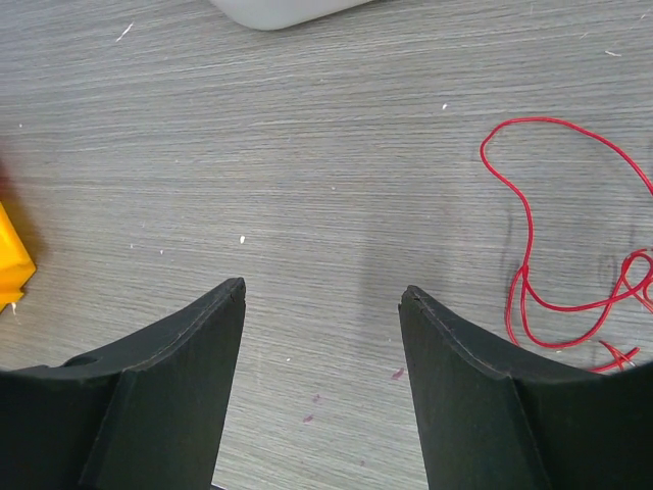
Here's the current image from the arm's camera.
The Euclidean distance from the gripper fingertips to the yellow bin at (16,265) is 35.7 centimetres.
